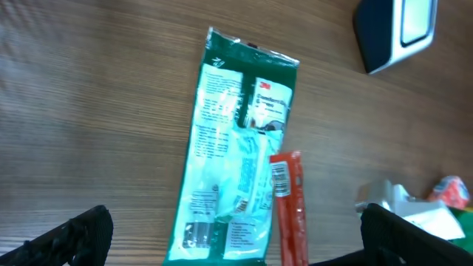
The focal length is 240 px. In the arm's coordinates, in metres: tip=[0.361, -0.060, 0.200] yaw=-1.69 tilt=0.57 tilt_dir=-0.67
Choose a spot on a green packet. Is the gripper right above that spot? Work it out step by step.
Green packet: at (236, 148)
Going straight down, the gripper lands at: (180, 163)
Gap right in the picture ≈ 0.060 m
Gap up in the picture ≈ 0.021 m
Picture right, in the arm's axes = (cos(yaw), sin(yaw)) = (cos(-1.69), sin(-1.69)) = (-0.119, -0.993)
Picture up, in the arm's axes = (-sin(yaw), cos(yaw)) = (0.993, -0.119)
Move = gap right · picture right + gap up · picture up = 0.060 · (-0.119, -0.993) + 0.021 · (0.993, -0.119) = (0.014, -0.062) m
Target = tip + move = (0.361, -0.060) + (0.014, -0.062) = (0.375, -0.122) m
Length of the move = √(0.014² + (-0.062)²) = 0.064 m
Lined up (within 0.02 m)? 0.064 ≥ 0.02, so no
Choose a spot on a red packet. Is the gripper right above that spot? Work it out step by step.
Red packet: at (290, 214)
Going straight down, the gripper lands at: (180, 163)
Gap right in the picture ≈ 0.097 m
Gap up in the picture ≈ -0.041 m
Picture right, in the arm's axes = (cos(yaw), sin(yaw)) = (cos(-1.69), sin(-1.69)) = (-0.119, -0.993)
Picture up, in the arm's axes = (-sin(yaw), cos(yaw)) = (0.993, -0.119)
Move = gap right · picture right + gap up · picture up = 0.097 · (-0.119, -0.993) + (-0.041) · (0.993, -0.119) = (-0.052, -0.091) m
Target = tip + move = (0.361, -0.060) + (-0.052, -0.091) = (0.309, -0.151) m
Length of the move = √((-0.052)² + (-0.091)²) = 0.105 m
Lined up (within 0.02 m)? 0.105 ≥ 0.02, so no
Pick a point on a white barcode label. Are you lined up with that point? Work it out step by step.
White barcode label: at (281, 179)
Going straight down, the gripper lands at: (180, 163)
Gap right in the picture ≈ 0.085 m
Gap up in the picture ≈ -0.007 m
Picture right, in the arm's axes = (cos(yaw), sin(yaw)) = (cos(-1.69), sin(-1.69)) = (-0.119, -0.993)
Picture up, in the arm's axes = (-sin(yaw), cos(yaw)) = (0.993, -0.119)
Move = gap right · picture right + gap up · picture up = 0.085 · (-0.119, -0.993) + (-0.007) · (0.993, -0.119) = (-0.017, -0.084) m
Target = tip + move = (0.361, -0.060) + (-0.017, -0.084) = (0.344, -0.144) m
Length of the move = √((-0.017)² + (-0.084)²) = 0.086 m
Lined up (within 0.02 m)? 0.086 ≥ 0.02, so no
